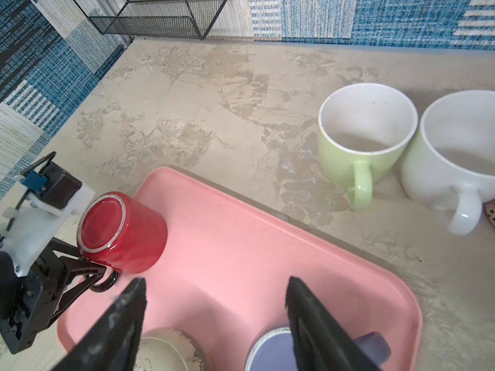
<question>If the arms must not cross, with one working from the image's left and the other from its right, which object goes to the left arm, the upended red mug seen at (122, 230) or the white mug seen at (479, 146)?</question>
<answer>the upended red mug</answer>
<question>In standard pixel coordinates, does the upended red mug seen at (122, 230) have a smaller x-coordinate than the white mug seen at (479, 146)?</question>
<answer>yes</answer>
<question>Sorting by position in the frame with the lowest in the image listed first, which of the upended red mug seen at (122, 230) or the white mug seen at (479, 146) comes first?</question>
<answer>the upended red mug</answer>
